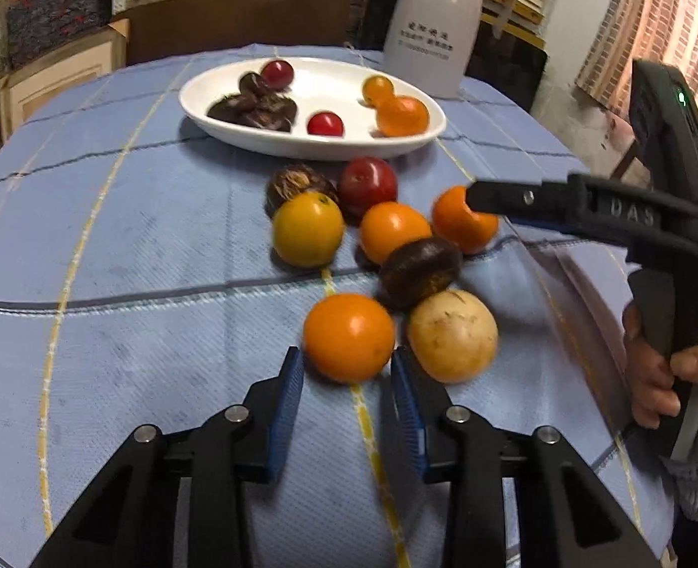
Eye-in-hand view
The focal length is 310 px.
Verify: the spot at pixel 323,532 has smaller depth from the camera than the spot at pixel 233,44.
Yes

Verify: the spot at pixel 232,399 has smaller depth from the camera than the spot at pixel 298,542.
No

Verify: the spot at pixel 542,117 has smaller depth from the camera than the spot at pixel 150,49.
No

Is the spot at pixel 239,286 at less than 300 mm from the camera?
Yes

